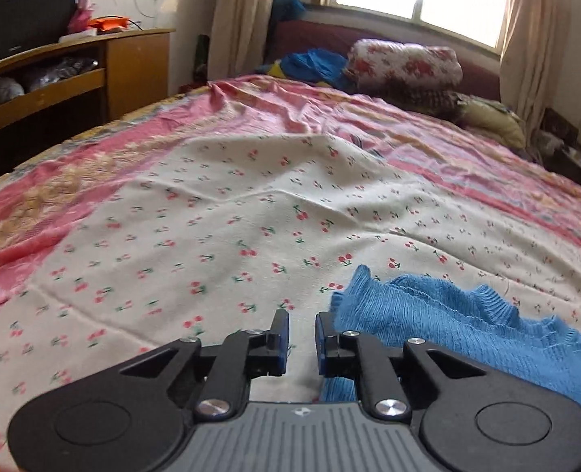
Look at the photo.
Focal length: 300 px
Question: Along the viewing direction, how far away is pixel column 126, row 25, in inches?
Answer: Around 36.2 inches

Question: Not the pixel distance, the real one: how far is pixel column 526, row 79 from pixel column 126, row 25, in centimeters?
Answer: Around 224.1 centimeters

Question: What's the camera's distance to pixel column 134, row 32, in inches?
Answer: Around 33.1 inches

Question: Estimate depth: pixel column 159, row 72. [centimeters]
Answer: Around 105.7 centimeters

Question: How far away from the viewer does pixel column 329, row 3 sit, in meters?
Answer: Around 1.726 meters

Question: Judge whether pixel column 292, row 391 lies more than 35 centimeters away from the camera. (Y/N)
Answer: N

